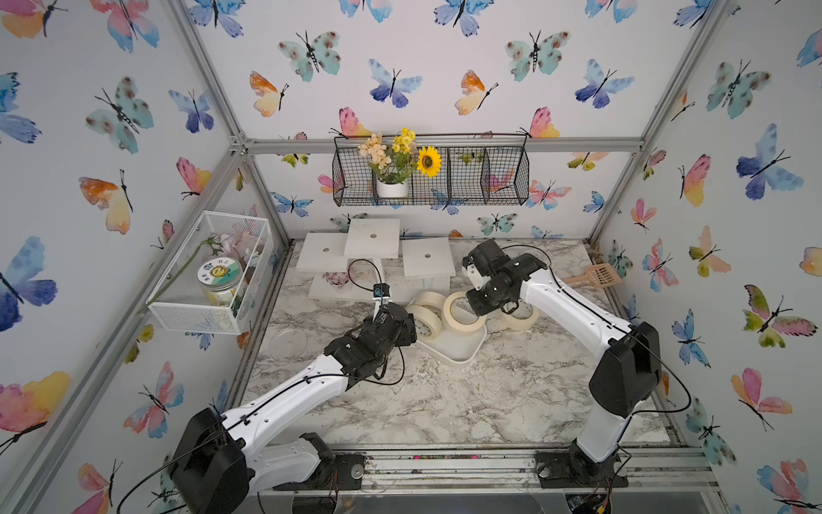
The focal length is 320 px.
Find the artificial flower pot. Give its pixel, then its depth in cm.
(392, 173), 94.4 cm
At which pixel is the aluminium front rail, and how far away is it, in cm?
(671, 470), 76.6 cm
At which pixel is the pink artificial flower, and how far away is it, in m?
(338, 278), 0.988 m
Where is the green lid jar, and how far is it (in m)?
(218, 277), 0.656 m
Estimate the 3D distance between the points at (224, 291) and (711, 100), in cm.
116.7
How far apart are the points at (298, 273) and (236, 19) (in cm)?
70.3
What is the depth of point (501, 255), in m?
0.681
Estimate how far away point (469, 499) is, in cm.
71.9
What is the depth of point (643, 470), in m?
0.766
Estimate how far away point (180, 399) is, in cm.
74.4
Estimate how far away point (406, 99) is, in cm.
88.0
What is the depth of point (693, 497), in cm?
73.4
